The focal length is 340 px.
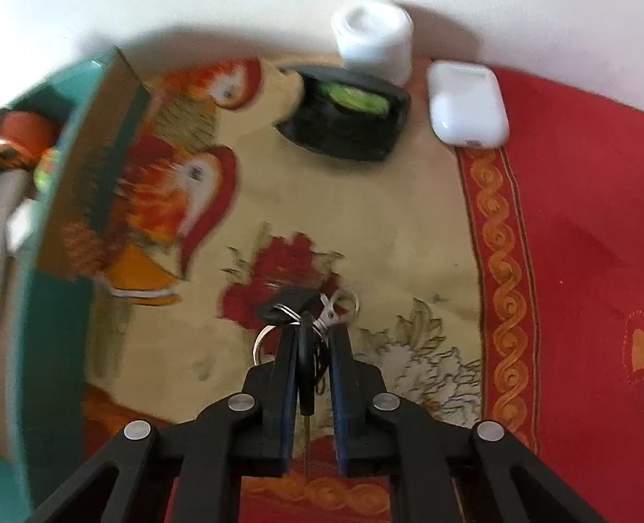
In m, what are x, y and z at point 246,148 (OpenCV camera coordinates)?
(-0.051, -0.076, 0.217)

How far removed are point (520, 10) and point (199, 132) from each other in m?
0.255

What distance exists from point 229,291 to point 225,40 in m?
0.198

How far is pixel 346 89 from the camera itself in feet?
0.602

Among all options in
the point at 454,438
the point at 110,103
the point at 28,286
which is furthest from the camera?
the point at 110,103

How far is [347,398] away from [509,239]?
0.484ft

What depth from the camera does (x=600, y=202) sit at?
17.2 centimetres

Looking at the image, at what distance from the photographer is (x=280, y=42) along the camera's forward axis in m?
0.224

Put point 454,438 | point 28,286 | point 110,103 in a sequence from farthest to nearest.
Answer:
point 110,103 → point 28,286 → point 454,438

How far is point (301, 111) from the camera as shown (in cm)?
19.7

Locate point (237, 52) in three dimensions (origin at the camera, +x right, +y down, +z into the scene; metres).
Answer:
(-0.069, -0.172, 0.235)

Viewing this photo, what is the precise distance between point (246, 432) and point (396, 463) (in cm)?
3.6

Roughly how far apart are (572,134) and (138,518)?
0.300m

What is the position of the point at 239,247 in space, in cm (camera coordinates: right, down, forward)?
(-4.9, -0.8, 19.8)

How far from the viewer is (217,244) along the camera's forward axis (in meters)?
0.201

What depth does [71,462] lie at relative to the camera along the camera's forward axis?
161mm

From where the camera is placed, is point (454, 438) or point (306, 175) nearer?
point (454, 438)

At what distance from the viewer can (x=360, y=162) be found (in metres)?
0.203

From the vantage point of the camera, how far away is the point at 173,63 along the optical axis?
242 mm

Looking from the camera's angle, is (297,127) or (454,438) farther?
(297,127)

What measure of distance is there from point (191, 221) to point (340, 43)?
15.0 cm

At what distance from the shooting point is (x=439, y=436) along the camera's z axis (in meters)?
0.070

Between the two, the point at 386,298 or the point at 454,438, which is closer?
the point at 454,438
